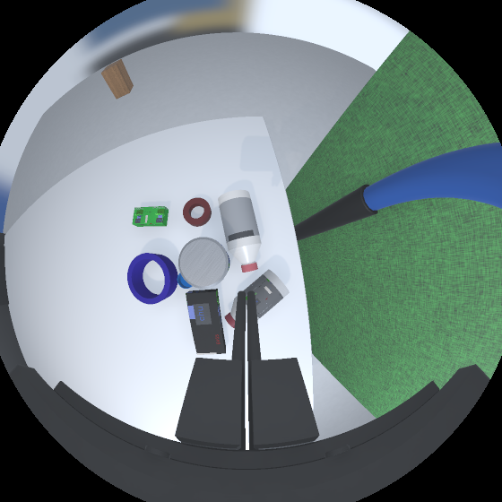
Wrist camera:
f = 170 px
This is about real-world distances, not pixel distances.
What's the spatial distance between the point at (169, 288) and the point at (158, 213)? 152 millimeters
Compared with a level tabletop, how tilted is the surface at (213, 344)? 0 degrees
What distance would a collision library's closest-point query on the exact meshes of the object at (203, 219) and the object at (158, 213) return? 40 millimeters
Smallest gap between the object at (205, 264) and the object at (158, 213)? 91 millimeters
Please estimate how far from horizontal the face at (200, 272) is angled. 0 degrees
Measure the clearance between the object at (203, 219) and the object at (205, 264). 43 millimeters
